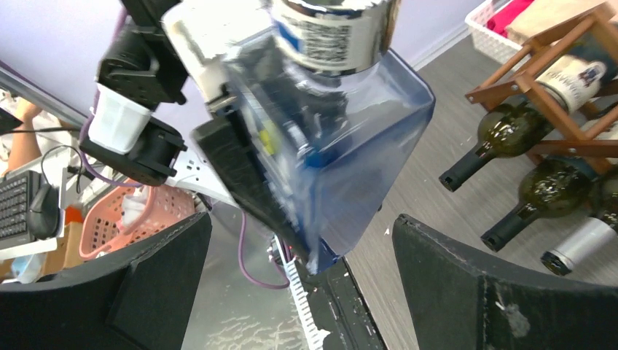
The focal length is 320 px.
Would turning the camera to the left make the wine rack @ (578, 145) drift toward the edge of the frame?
Yes

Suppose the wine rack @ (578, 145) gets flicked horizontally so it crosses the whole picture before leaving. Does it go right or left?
Left

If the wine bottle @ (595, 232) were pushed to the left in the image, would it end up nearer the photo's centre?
Yes

